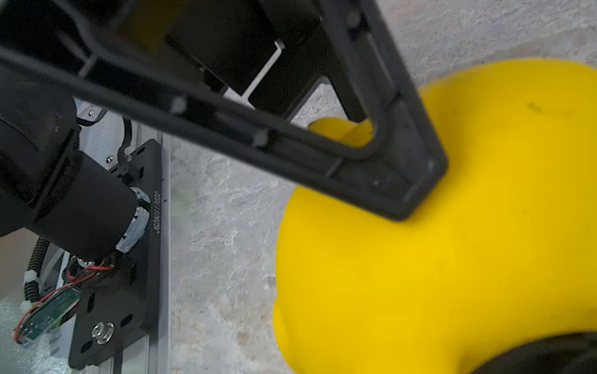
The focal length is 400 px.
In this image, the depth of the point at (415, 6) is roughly 0.303 m.
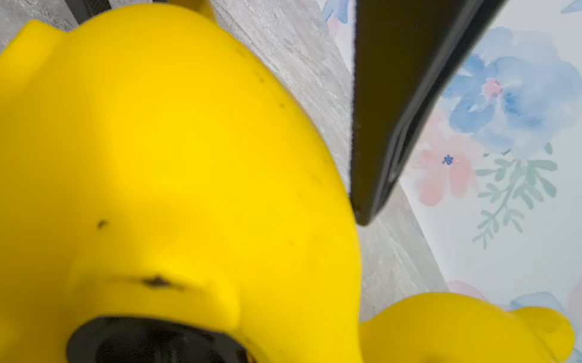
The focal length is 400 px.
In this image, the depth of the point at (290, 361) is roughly 0.083 m.
